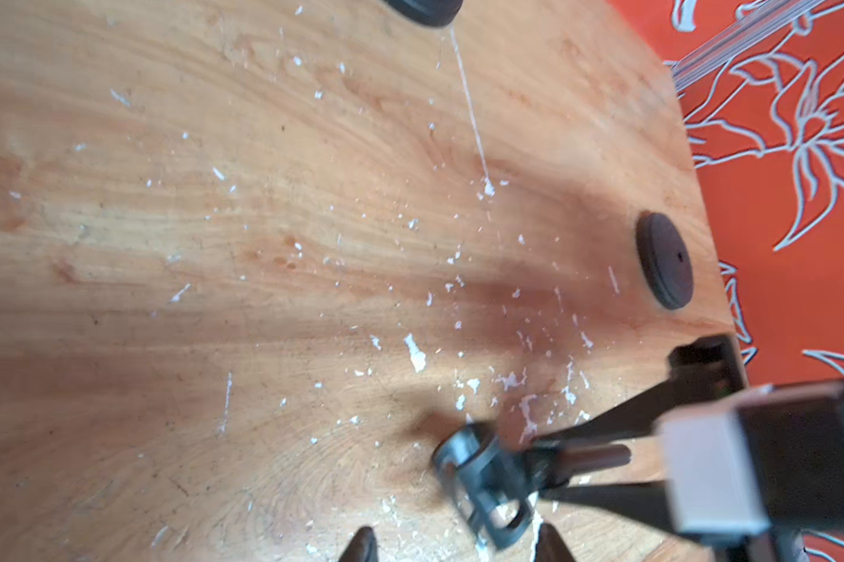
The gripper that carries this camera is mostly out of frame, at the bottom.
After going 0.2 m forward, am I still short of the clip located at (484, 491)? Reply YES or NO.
NO
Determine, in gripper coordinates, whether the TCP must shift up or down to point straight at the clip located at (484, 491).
down
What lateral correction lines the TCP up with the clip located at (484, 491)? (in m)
0.015 to the right
